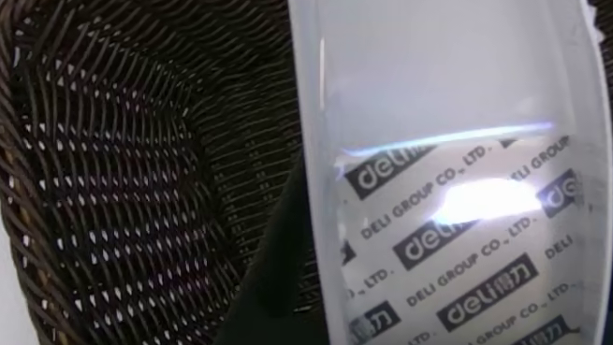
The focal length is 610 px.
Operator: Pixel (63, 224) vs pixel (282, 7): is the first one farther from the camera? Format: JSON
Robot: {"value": false}
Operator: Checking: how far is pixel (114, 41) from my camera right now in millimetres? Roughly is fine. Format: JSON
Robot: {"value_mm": 269}
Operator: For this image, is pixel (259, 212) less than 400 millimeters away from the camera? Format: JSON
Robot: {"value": true}
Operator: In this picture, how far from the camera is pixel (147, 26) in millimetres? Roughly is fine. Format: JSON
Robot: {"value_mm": 268}
